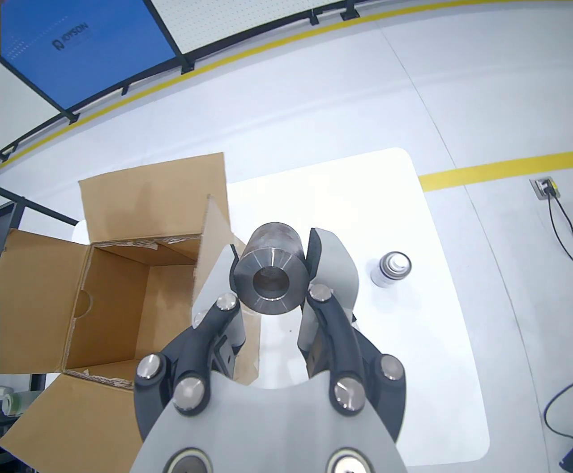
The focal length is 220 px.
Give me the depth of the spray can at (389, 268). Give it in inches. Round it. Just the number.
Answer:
13
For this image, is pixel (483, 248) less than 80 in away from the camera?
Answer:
Yep.
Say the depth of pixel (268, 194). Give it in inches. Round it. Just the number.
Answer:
20
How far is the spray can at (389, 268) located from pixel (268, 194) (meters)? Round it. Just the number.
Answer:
0.31
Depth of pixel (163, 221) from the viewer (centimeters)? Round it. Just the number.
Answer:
36
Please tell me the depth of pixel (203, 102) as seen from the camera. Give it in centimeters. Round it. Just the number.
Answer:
170
